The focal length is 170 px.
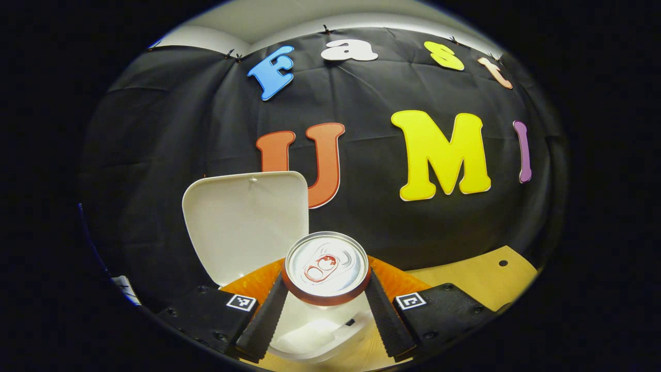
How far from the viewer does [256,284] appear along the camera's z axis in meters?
0.09

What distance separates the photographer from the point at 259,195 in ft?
0.68

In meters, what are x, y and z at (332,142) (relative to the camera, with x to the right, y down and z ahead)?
(0.008, -0.158, 0.470)

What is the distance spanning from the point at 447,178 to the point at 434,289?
1.489 feet

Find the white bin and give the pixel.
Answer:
[315, 336]

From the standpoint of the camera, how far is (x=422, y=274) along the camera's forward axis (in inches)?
17.83

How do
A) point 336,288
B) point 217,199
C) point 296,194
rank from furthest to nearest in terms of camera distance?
point 296,194
point 217,199
point 336,288

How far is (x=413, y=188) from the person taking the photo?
1.402ft

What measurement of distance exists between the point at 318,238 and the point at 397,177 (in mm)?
375

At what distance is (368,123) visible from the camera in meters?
0.45

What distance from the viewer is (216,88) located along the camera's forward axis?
52.7 cm

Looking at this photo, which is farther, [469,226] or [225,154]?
[225,154]

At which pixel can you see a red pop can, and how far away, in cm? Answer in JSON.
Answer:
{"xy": [326, 267], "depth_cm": 11.1}

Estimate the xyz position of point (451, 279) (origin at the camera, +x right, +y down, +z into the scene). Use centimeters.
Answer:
(42.4, 36.0, 37.6)

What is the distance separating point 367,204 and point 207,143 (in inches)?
27.45

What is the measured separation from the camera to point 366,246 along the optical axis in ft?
1.56

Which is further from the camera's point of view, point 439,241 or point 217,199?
point 439,241

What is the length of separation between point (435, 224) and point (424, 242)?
0.07 metres

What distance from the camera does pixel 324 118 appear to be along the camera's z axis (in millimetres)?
477
